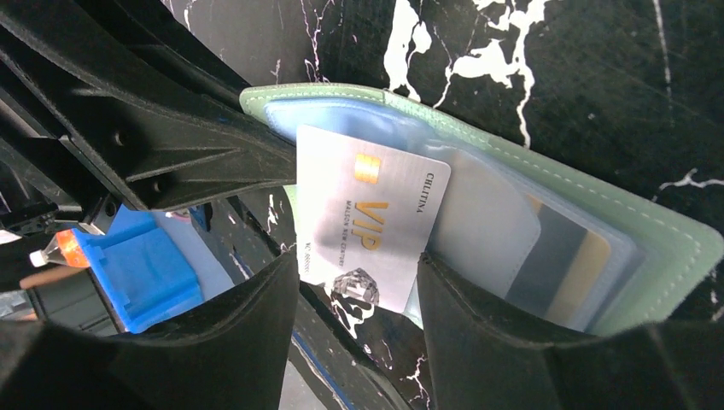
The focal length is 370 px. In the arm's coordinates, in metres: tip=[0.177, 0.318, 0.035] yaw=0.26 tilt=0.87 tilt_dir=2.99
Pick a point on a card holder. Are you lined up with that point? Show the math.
Card holder: pixel (680, 243)
Where the gripper would land if it went straight down: (369, 249)
Error right in the image ≈ 0.088 m
Error up in the image ≈ 0.043 m
Image right, in the arm's axes = (cos(yaw), sin(yaw)) = (cos(0.26), sin(0.26)) = (0.966, 0.257)
Image up, in the arm's axes = (-sin(yaw), cos(yaw)) = (-0.257, 0.966)
Move = error right × image right + error up × image up = 0.088 × (0.966, 0.257) + 0.043 × (-0.257, 0.966) = (0.074, 0.064) m
Target = tip + move = (0.177, 0.318) + (0.074, 0.064) = (0.251, 0.382) m
Distance to move = √(0.074² + 0.064²) = 0.098 m
Lined up (within 0.02 m)? 0.098 ≥ 0.02, so no
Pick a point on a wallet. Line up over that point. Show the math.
Wallet: pixel (592, 256)
Where the gripper would land if it went straight down: (369, 249)
Error right in the image ≈ 0.073 m
Error up in the image ≈ 0.032 m
Image right, in the arm's axes = (cos(yaw), sin(yaw)) = (cos(0.26), sin(0.26)) = (0.966, 0.257)
Image up, in the arm's axes = (-sin(yaw), cos(yaw)) = (-0.257, 0.966)
Move = error right × image right + error up × image up = 0.073 × (0.966, 0.257) + 0.032 × (-0.257, 0.966) = (0.062, 0.050) m
Target = tip + move = (0.177, 0.318) + (0.062, 0.050) = (0.239, 0.368) m
Distance to move = √(0.062² + 0.050²) = 0.080 m
Already lined up (within 0.02 m)? 0.080 ≥ 0.02, so no
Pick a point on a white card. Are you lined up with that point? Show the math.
White card: pixel (370, 187)
Where the gripper would land if it went straight down: (369, 249)
Error right in the image ≈ 0.000 m
Error up in the image ≈ 0.029 m
Image right, in the arm's axes = (cos(yaw), sin(yaw)) = (cos(0.26), sin(0.26)) = (0.966, 0.257)
Image up, in the arm's axes = (-sin(yaw), cos(yaw)) = (-0.257, 0.966)
Move = error right × image right + error up × image up = 0.000 × (0.966, 0.257) + 0.029 × (-0.257, 0.966) = (-0.007, 0.028) m
Target = tip + move = (0.177, 0.318) + (-0.007, 0.028) = (0.170, 0.346) m
Distance to move = √((-0.007)² + 0.028²) = 0.029 m
Lined up (within 0.02 m)? 0.029 ≥ 0.02, so no
